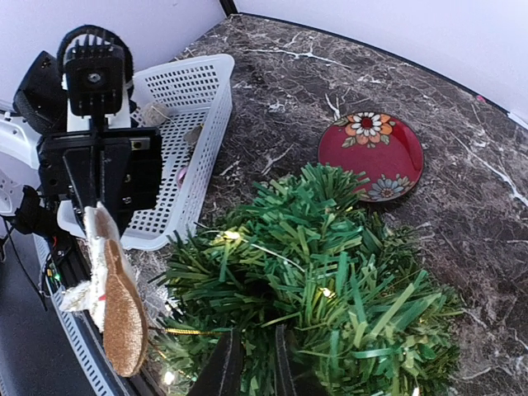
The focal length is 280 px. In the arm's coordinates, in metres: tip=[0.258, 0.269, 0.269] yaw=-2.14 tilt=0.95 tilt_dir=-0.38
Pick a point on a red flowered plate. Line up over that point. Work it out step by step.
Red flowered plate: pixel (369, 142)
Going straight down, the gripper lands at: (314, 335)
Offset right in the image ~ 0.109 m
Offset up in the image ~ 0.263 m
Image right, in the arm's axes = (cos(yaw), sin(yaw)) = (cos(-2.14), sin(-2.14)) = (-0.539, -0.842)
Image up, in the arm's axes = (-sin(yaw), cos(yaw)) = (0.842, -0.539)
Move = offset right * image right + offset up * image up = 0.109 * (-0.539, -0.842) + 0.263 * (0.842, -0.539) = (0.163, -0.234) m
New position = tip + move = (0.258, 0.269) + (0.163, -0.234) = (0.421, 0.035) m
Length of the move = sqrt(0.163**2 + (-0.234)**2) = 0.285 m
Lined up to begin with (within 0.02 m)? 0.285 >= 0.02, so no
